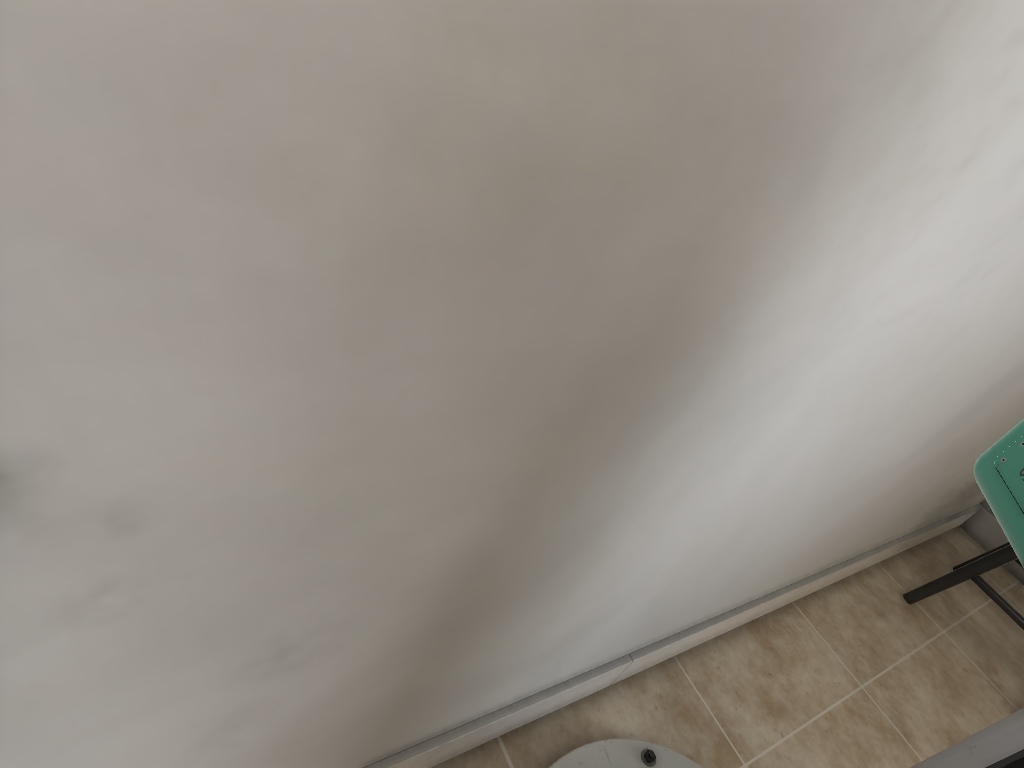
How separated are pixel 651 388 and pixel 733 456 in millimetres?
223

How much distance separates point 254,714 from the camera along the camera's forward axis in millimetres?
515

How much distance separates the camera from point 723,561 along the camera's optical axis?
2.951 feet

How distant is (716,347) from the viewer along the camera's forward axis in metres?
0.45

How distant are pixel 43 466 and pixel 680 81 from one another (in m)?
0.31

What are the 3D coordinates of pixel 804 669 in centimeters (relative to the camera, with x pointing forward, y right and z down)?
(126.2, 59.8, 58.3)

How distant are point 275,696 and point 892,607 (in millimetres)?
1533

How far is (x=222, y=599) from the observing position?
14.92 inches

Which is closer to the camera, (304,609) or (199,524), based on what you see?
(199,524)

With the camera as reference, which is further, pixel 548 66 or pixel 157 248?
pixel 548 66

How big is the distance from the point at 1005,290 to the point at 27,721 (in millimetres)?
914

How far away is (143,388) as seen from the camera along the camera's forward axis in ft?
0.82

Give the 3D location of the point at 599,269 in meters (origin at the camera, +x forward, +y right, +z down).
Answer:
(0.330, 0.047, -0.061)

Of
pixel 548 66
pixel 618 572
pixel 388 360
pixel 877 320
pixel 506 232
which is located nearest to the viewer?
pixel 548 66

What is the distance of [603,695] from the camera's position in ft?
3.48

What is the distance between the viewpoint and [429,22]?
205 mm

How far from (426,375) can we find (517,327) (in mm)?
55

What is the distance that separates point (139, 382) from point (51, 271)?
0.06 m

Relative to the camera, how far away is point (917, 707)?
129.4cm

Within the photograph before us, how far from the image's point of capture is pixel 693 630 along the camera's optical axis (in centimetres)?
111.9

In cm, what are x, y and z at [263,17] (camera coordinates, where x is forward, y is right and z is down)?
(18.3, -7.4, -10.8)

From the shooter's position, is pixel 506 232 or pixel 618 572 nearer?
pixel 506 232

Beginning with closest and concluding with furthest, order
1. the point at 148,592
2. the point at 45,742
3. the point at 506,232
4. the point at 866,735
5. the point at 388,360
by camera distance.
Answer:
the point at 506,232 < the point at 388,360 < the point at 148,592 < the point at 45,742 < the point at 866,735
